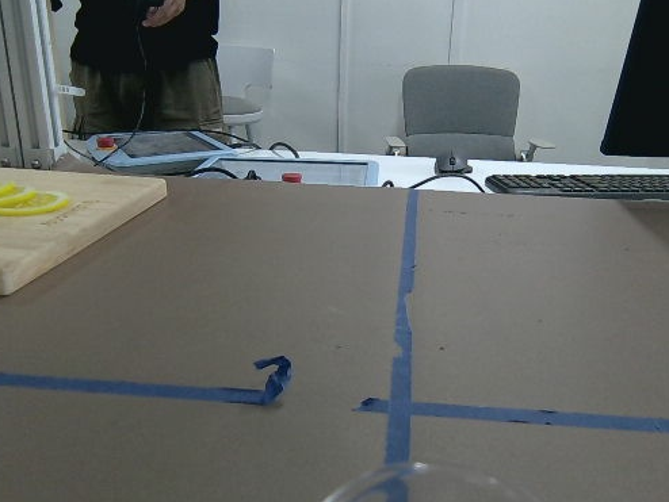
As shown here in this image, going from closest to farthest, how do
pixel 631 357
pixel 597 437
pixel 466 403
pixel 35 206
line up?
pixel 597 437 < pixel 466 403 < pixel 631 357 < pixel 35 206

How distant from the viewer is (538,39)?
2360 mm

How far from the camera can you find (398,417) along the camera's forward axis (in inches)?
10.86

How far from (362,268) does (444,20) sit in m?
2.160

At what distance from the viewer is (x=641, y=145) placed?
679 mm

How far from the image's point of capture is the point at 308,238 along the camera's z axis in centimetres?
50.1

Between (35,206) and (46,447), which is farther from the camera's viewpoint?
(35,206)

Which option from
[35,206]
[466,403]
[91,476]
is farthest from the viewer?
[35,206]

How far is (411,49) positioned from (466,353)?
7.421ft

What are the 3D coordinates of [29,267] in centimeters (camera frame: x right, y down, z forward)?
(-19.0, 1.0, 40.3)

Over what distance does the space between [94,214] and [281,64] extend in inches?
83.49

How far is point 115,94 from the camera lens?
164.2 cm

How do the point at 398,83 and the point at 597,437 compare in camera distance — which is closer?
the point at 597,437

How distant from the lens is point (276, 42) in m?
2.464

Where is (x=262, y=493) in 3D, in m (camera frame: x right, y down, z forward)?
(-0.027, 0.089, 0.231)

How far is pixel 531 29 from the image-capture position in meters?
2.350

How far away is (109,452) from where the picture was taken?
25.3cm

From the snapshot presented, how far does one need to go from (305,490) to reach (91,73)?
161.2 centimetres

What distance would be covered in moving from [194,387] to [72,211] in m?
0.258

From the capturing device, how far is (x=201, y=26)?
165.5 cm

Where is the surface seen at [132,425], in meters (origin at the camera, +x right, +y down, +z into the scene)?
(-0.086, 0.074, 0.270)

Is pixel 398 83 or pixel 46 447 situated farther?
pixel 398 83

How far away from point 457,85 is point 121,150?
1470mm
